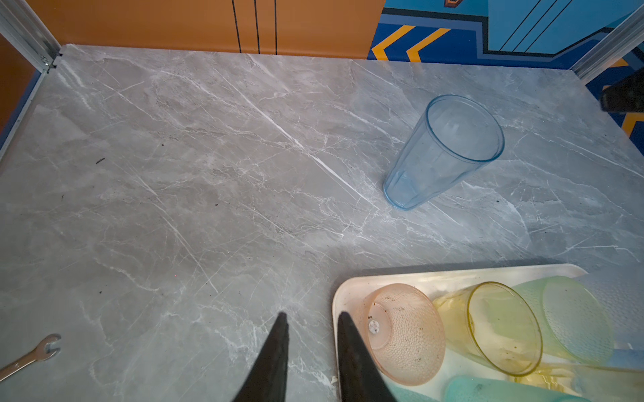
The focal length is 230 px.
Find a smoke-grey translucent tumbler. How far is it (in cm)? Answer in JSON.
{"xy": [464, 129], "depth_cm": 26.1}
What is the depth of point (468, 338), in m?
0.208
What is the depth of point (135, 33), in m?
0.416
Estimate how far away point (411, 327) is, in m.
0.240
